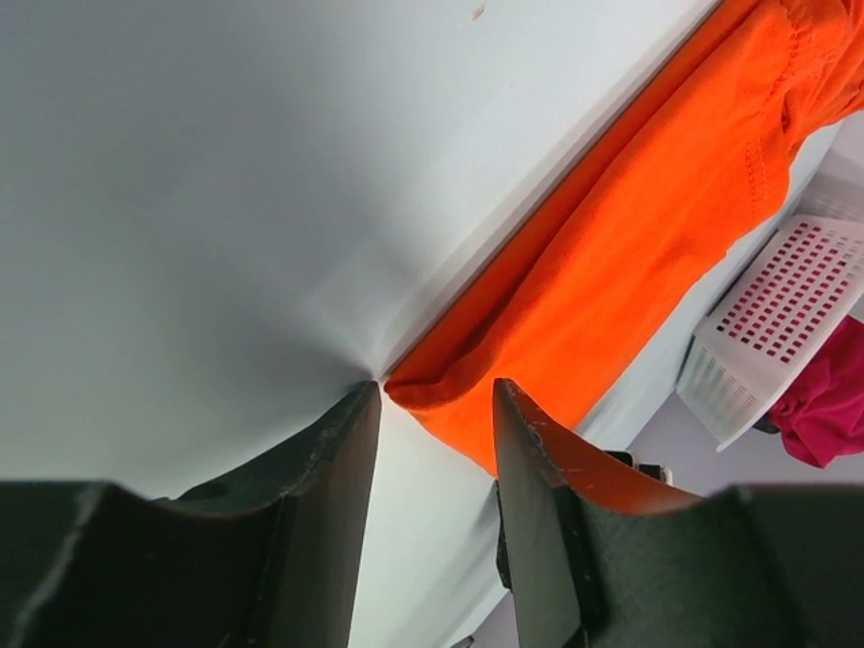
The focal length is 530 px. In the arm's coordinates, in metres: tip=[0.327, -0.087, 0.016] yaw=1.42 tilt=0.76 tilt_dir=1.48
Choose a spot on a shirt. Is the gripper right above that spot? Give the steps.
Shirt: at (635, 243)
Going straight down, the gripper lands at: (403, 367)
Gap right in the picture ≈ 0.113 m
Gap up in the picture ≈ -0.012 m (measured parallel to the ground, though from here the point appears above the landing spot)
Picture right, in the arm's axes = (cos(yaw), sin(yaw)) = (cos(1.42), sin(1.42)) = (0.150, 0.989)
Picture up, in the arm's axes = (-sin(yaw), cos(yaw)) = (-0.989, 0.150)
Move = gap right × picture right + gap up × picture up = 0.113 × (0.150, 0.989) + (-0.012) × (-0.989, 0.150) = (0.029, 0.110) m
Target = tip + move = (0.327, -0.087) + (0.029, 0.110) = (0.356, 0.023) m
Length of the move = √(0.029² + 0.110²) = 0.114 m
Lined up (within 0.02 m)? 0.114 ≥ 0.02, so no
